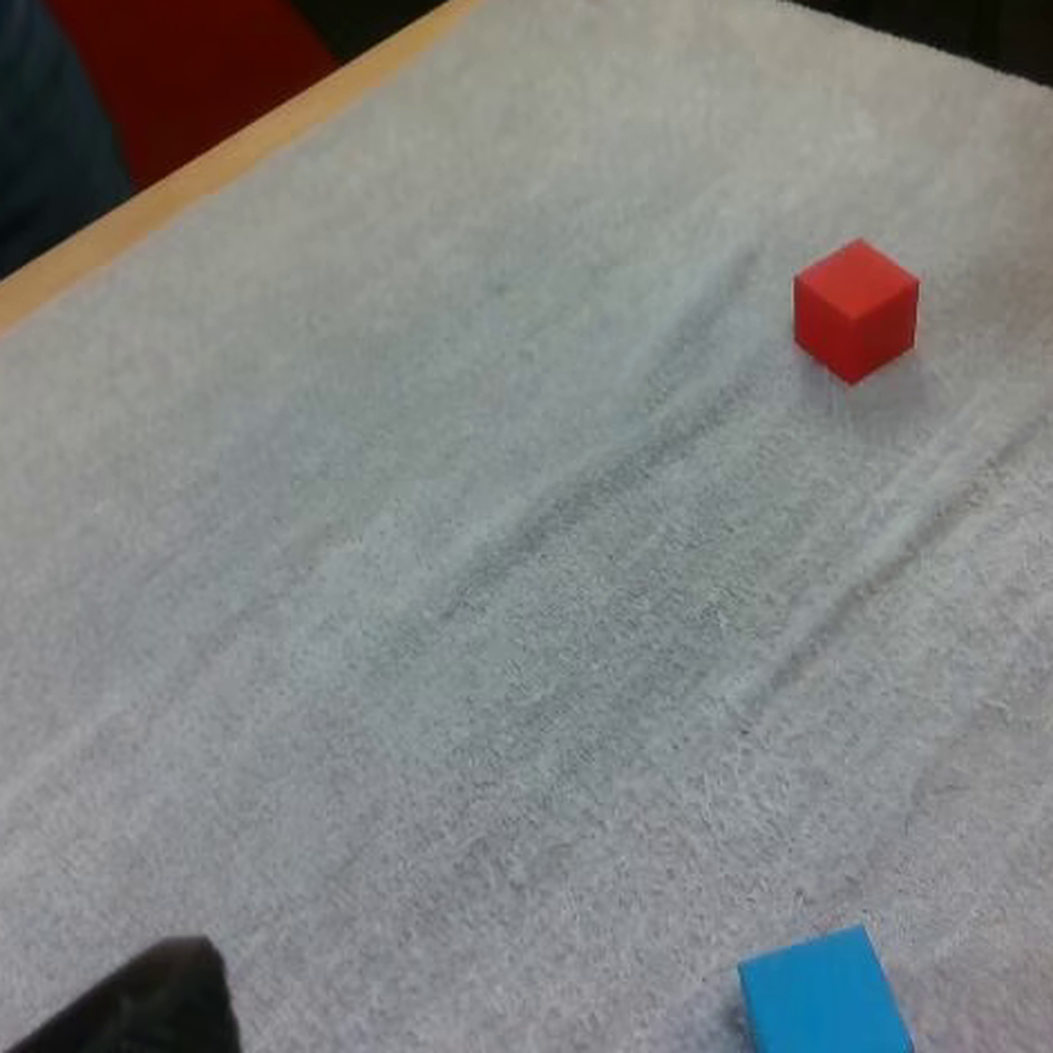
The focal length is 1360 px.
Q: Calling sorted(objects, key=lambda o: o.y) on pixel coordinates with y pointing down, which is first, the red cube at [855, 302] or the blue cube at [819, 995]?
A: the red cube
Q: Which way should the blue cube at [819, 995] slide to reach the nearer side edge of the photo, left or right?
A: right
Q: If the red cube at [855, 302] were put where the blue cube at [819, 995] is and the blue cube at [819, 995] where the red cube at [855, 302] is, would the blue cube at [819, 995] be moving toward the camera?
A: no
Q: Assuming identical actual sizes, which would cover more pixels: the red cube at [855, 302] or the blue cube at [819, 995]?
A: the blue cube
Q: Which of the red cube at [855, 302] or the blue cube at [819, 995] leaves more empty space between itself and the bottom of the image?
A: the red cube
